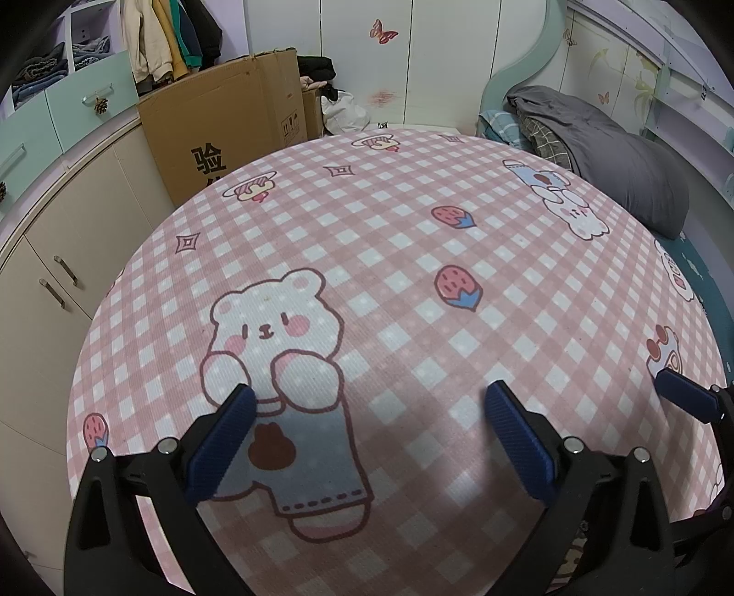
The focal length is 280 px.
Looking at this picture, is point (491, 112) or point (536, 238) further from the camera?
point (491, 112)

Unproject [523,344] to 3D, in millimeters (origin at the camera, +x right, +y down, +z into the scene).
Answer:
(78, 19, 126)

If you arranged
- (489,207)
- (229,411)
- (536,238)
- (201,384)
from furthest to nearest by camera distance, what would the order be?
(489,207)
(536,238)
(201,384)
(229,411)

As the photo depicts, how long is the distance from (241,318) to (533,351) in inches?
5.96

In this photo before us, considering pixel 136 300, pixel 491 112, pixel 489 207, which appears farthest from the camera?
pixel 491 112

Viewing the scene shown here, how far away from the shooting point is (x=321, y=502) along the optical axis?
0.286ft

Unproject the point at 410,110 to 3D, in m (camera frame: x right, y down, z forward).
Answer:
(0.197, -0.945, 1.115)

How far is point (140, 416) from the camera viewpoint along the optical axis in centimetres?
10.1

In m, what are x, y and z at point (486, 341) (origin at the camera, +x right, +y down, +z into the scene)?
(0.057, 0.017, 0.128)

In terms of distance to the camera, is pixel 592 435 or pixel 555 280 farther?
pixel 555 280

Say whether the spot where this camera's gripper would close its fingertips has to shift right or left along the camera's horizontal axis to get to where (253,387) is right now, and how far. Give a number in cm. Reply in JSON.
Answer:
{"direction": "left", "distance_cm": 5.2}

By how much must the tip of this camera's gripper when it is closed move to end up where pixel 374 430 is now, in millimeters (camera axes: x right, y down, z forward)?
(2, 15, -25)

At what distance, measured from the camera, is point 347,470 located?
9.5 cm

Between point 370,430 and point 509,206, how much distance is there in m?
0.20

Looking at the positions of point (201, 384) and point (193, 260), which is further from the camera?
point (193, 260)

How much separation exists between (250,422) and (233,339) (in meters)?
0.04

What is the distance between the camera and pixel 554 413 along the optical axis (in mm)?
104

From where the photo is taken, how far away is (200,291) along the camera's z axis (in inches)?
5.86

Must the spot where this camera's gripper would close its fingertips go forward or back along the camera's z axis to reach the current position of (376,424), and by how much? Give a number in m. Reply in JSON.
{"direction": "back", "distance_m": 0.024}

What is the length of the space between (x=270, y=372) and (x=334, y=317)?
41 millimetres

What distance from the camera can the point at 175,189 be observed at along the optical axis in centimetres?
71.6

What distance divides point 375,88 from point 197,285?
1.34 m

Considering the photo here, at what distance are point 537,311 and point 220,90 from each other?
0.80 metres

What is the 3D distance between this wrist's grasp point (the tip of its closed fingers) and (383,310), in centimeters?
3.5

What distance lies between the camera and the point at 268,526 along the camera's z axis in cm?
7.9

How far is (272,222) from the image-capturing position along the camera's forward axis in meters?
0.18

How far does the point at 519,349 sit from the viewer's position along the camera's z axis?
0.12m
